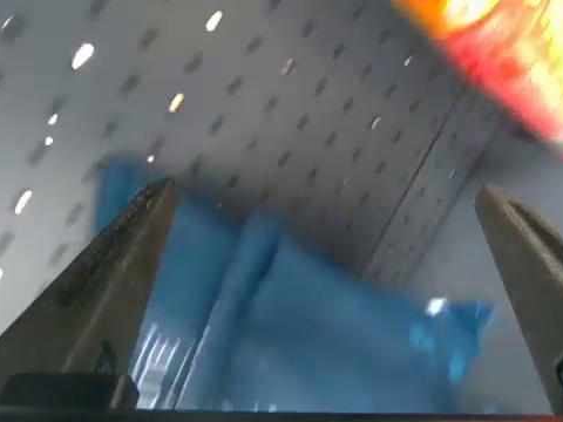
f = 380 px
Measured from the camera, the surface at <236, 25> is 21.6cm away.
From the look of it, the surface at <381, 280> is 32.8cm from the camera.
From where the picture was taken, the surface at <496, 233> is about 10.7cm away.
Comparing the surface at <201, 147> with the surface at <142, 32>, the object at greater depth is the surface at <201, 147>.
In camera coordinates, the surface at <304, 271> has a depth of 18.1cm.
